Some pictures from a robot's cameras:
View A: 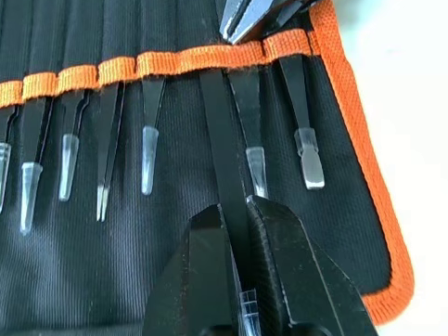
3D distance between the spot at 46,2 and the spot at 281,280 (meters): 0.148
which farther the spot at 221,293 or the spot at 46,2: spot at 46,2
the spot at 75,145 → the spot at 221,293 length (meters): 0.088
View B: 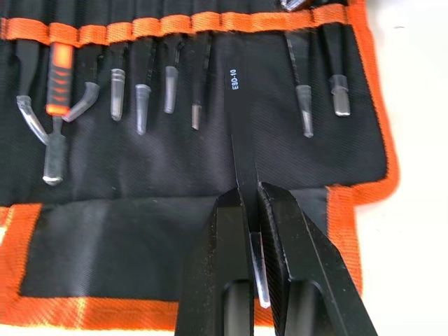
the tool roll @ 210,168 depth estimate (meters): 0.127
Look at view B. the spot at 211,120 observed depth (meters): 0.133
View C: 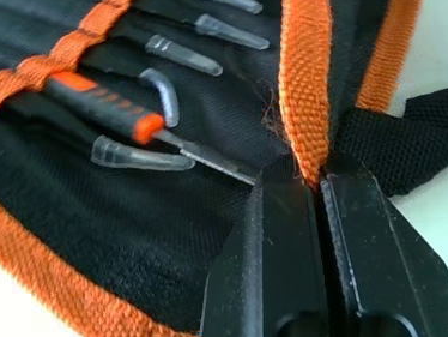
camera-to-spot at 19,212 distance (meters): 0.113
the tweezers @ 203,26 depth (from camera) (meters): 0.148
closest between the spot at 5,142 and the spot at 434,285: spot at 434,285
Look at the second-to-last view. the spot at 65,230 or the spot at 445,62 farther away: spot at 445,62
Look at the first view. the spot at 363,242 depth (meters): 0.110
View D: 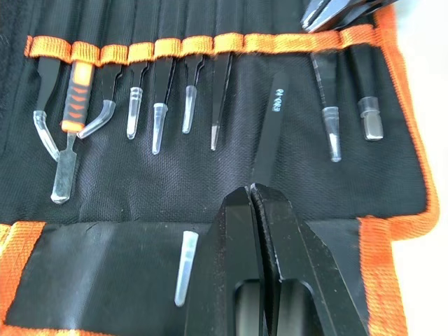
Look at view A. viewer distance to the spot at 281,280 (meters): 0.065
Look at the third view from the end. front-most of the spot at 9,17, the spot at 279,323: spot at 279,323
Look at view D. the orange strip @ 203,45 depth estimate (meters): 0.137
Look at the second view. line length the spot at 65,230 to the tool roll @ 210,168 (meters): 0.068
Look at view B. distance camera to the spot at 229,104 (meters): 0.131
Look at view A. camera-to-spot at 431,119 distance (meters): 0.126
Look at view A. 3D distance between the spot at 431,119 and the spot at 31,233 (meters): 0.140
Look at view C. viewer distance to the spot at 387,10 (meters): 0.143
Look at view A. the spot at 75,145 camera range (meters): 0.127
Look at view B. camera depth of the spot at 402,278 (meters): 0.116
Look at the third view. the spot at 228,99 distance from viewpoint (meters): 0.137
